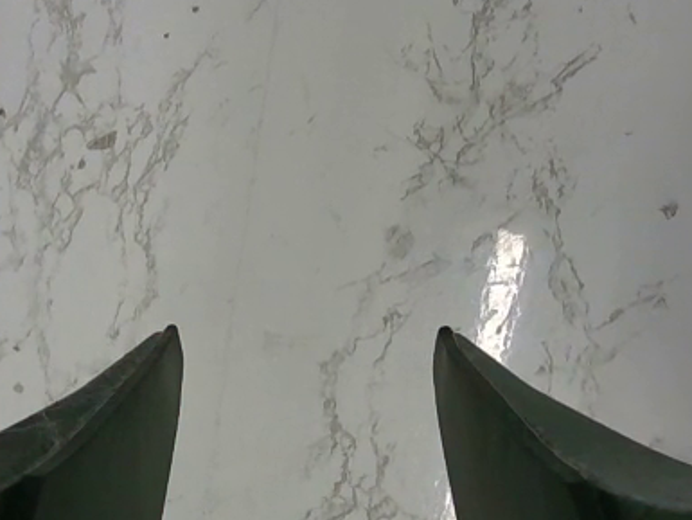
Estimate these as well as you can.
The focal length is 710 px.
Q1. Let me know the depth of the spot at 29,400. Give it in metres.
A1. 0.422 m.

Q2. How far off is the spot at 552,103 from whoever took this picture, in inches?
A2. 9.5 in.

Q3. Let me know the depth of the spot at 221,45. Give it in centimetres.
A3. 32.8 cm.

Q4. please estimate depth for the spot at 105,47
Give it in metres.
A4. 0.377 m.

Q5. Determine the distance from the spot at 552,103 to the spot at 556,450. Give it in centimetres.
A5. 17.9 cm.

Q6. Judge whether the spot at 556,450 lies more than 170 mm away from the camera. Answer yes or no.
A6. No.

